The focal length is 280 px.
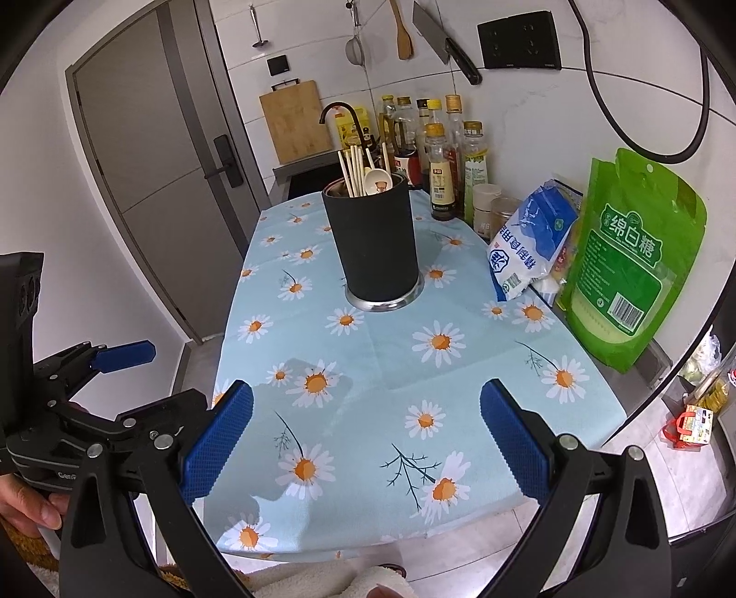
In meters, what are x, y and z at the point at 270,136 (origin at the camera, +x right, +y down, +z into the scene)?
(-0.436, -0.781, 1.089)

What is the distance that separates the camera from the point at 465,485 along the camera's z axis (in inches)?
7.87

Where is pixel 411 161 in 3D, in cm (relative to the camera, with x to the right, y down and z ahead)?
(11.9, -36.9, 65.3)

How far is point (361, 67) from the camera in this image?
0.936 m

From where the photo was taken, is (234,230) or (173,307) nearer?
(234,230)

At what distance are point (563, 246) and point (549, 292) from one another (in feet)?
0.227

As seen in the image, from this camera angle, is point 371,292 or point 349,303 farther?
point 349,303

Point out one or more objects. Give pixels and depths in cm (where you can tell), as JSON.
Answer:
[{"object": "green pouch", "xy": [630, 262]}, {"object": "blue-and-white bag", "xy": [533, 239], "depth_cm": 33.1}]

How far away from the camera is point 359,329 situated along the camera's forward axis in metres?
0.371

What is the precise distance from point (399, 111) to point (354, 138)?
22.93 inches

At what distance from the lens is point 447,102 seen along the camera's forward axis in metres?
0.420

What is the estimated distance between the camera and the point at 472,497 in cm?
19.1

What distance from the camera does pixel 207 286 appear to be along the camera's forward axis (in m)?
1.531

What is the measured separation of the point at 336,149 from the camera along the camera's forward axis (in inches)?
46.43

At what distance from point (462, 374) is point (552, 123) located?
1.163ft

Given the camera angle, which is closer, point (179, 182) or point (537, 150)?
point (537, 150)

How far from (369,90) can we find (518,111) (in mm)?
1012

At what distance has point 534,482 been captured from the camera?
6.1cm
